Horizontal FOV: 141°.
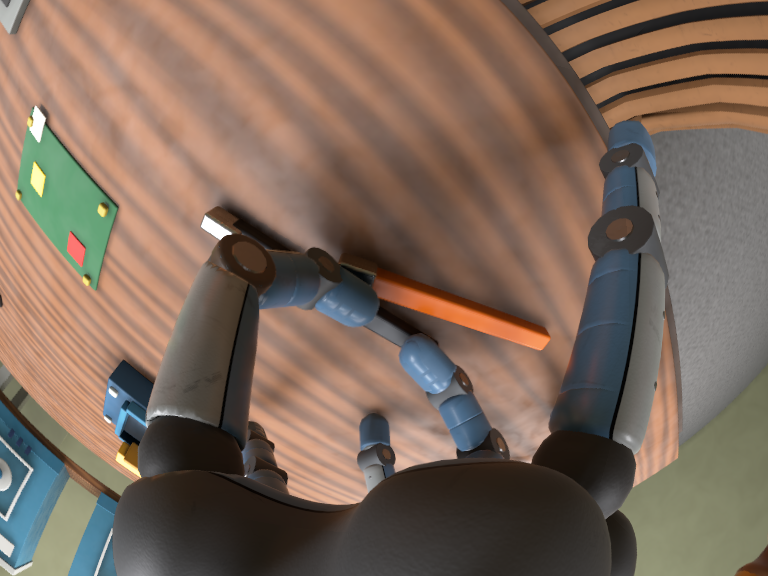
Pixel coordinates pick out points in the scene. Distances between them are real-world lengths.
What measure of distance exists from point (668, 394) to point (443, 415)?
0.982 feet

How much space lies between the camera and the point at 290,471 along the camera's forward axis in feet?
0.956

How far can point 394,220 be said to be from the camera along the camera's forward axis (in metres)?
0.151

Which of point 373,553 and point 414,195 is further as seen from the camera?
point 414,195

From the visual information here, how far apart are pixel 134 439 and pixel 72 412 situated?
263 millimetres

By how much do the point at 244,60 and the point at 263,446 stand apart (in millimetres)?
214

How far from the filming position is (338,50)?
10.9 centimetres

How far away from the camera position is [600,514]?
0.026 meters

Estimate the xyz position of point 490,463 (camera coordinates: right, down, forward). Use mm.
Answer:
(14, 22, 34)

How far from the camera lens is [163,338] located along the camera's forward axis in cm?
19.8

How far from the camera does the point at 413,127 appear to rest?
0.127 metres

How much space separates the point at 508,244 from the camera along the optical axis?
155 millimetres

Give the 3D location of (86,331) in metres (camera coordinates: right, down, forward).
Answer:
(-0.289, 0.042, 0.203)

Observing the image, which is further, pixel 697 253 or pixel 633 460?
pixel 697 253

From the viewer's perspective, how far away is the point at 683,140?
2.369ft

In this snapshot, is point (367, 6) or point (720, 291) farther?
point (720, 291)

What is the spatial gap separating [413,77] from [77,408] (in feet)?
1.975

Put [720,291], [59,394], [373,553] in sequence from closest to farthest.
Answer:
[373,553]
[59,394]
[720,291]

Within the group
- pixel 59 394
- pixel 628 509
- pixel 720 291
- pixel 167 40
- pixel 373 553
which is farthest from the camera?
pixel 628 509

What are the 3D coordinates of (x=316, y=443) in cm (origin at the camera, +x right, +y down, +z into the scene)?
(-6.1, 14.1, 25.5)

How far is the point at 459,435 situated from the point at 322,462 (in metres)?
0.191

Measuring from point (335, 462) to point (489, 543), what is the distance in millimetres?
297

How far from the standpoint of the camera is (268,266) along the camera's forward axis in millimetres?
95
